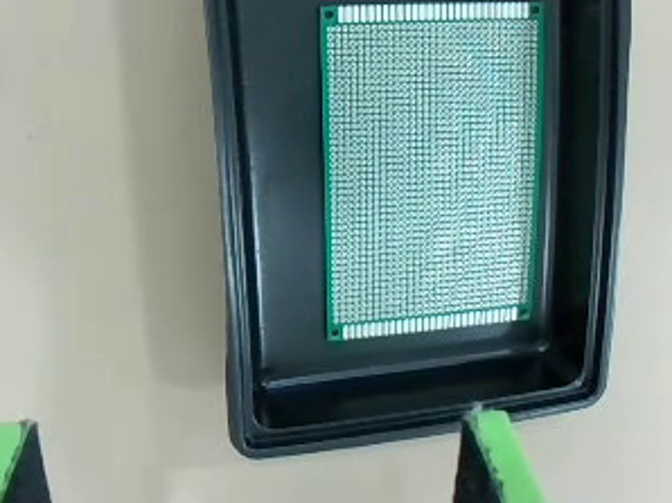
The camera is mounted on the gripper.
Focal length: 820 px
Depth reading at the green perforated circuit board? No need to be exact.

28 centimetres.

